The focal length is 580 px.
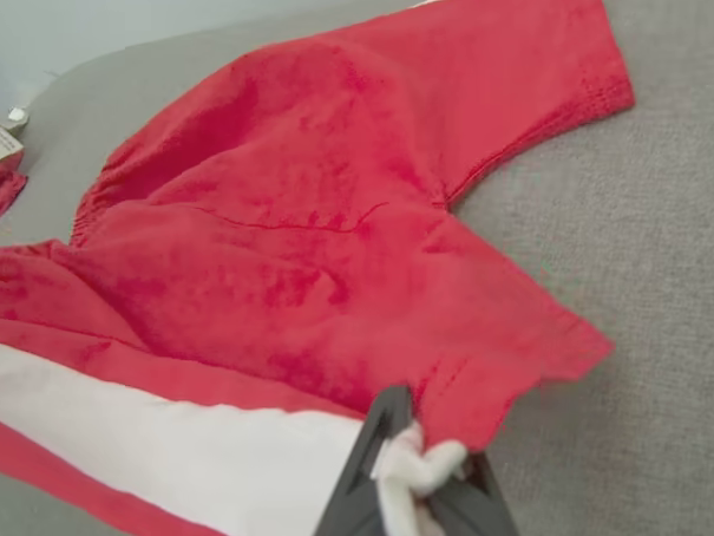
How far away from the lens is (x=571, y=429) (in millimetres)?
186

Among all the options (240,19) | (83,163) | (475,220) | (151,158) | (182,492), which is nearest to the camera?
(182,492)

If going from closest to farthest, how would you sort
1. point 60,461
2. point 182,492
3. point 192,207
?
point 182,492 → point 60,461 → point 192,207

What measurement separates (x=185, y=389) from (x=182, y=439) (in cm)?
2.1

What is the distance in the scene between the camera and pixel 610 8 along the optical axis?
11.53 inches

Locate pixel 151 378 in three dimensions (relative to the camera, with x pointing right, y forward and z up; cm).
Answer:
(-6.8, 19.9, -3.7)

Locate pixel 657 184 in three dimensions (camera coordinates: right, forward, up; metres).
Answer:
(0.117, 0.218, 0.033)

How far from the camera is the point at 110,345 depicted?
22.5 cm

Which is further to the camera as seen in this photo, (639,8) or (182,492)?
(639,8)

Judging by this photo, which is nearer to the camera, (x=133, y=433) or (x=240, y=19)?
(x=133, y=433)

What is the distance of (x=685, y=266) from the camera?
19.6 cm

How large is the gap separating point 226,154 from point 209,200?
27 mm

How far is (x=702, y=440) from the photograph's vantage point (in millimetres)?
165

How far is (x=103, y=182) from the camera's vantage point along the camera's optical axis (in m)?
0.345

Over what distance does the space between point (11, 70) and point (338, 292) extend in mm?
1227

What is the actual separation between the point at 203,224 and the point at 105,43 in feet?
2.897

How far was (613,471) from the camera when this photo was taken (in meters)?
0.173

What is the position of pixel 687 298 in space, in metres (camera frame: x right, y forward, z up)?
(0.114, 0.189, -0.010)

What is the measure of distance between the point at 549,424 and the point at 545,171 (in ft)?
0.368

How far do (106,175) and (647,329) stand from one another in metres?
0.295

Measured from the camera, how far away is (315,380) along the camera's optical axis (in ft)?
0.670

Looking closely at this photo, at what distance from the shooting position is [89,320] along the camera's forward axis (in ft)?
0.818

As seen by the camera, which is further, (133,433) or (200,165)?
(200,165)
